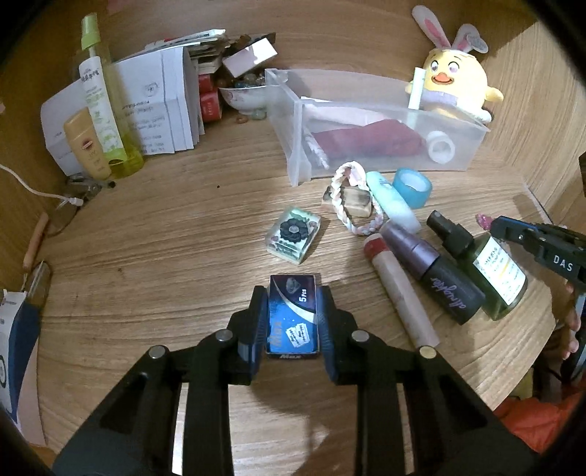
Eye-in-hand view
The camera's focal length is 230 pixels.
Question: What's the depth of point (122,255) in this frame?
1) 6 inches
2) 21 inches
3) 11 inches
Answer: 1) 6 inches

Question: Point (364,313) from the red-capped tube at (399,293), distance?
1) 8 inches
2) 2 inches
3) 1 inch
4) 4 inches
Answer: 3) 1 inch

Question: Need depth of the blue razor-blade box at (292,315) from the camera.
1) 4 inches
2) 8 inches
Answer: 1) 4 inches

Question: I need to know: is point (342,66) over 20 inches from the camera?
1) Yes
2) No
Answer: 2) No

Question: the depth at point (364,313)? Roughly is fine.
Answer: 5 inches

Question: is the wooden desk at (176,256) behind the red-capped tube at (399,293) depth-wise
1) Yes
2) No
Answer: 1) Yes

